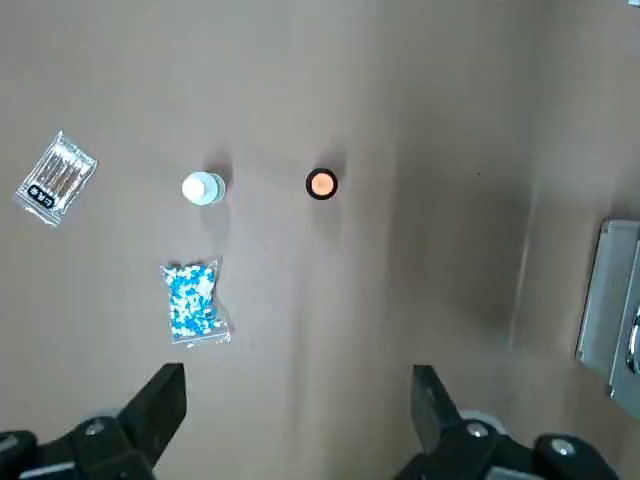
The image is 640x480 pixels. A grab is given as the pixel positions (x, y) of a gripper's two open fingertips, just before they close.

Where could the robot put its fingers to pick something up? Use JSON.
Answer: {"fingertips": [[190, 207], [211, 168]]}

